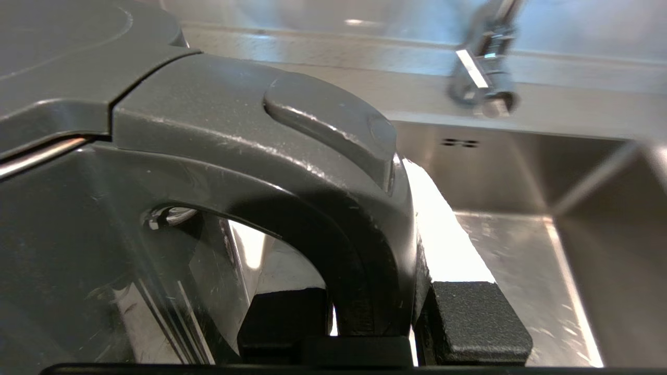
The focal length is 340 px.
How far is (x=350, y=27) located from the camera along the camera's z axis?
1.352ft

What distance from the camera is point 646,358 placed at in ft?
1.44

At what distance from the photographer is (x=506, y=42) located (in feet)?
1.25

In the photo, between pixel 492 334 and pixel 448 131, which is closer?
pixel 492 334

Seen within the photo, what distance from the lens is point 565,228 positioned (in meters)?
0.58

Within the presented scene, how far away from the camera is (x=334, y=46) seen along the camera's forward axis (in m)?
0.43

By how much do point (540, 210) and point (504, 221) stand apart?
0.06m

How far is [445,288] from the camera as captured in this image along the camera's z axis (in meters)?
0.08

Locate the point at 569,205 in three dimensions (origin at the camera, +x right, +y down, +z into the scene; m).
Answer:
(0.402, 0.026, 0.570)

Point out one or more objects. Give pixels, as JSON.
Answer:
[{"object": "dark grey plastic jug kettle", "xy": [218, 140]}, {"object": "glossy black loop handle", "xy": [359, 245]}]

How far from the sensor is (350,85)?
1.493 feet

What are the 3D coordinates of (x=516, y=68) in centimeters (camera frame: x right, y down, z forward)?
(24.7, -16.6, 45.4)

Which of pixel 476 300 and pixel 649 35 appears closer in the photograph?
pixel 476 300

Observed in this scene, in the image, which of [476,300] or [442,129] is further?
[442,129]

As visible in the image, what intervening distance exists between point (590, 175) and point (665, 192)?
0.10 meters

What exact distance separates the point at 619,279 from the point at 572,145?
8.19 inches

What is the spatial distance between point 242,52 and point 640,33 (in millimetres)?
497

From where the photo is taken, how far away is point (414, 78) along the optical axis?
46.6 cm
